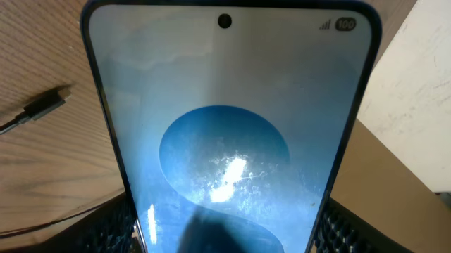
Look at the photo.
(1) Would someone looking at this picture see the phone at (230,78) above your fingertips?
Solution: yes
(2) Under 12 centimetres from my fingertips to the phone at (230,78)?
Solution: yes
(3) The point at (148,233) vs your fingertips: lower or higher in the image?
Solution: lower
